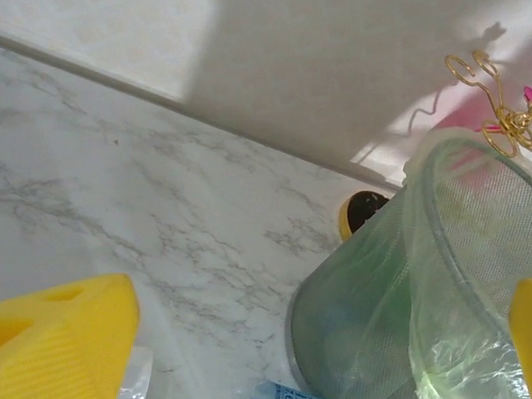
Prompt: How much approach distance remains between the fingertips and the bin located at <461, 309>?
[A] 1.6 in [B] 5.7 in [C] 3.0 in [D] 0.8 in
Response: B

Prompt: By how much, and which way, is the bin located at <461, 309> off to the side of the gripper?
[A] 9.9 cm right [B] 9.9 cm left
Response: A

